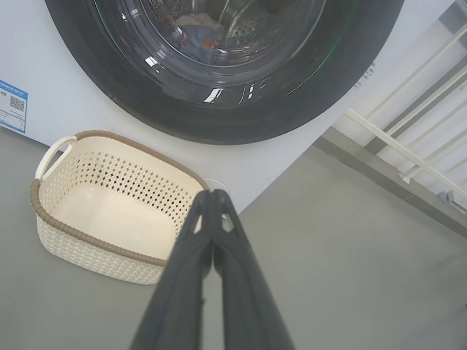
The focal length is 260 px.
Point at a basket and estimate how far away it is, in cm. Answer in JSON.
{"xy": [113, 194], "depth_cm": 55.9}
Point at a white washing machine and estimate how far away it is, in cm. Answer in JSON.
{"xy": [209, 58], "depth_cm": 43.7}
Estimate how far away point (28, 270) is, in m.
0.399
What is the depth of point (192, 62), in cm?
44.6
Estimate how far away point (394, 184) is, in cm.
142.3
